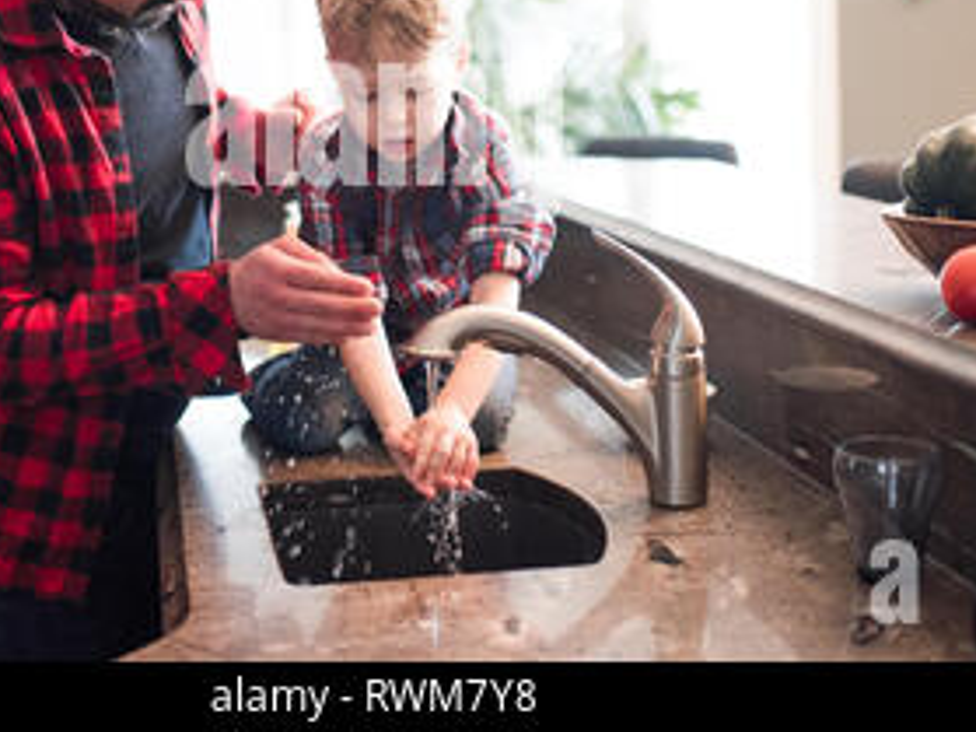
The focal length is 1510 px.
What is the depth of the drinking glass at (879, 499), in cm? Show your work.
Edge pixels: (875, 434), (875, 582)
True span: about 11.1 cm
Span in pixels = 582 - 434 = 148 px
Distance from the camera = focal length * true span / span in pixels = 1510 * 11.1 / 148 = 113.2 cm
